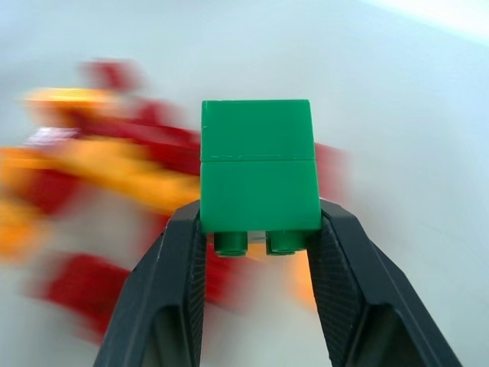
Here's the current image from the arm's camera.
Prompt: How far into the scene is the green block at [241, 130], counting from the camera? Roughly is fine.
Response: That's 9 centimetres.

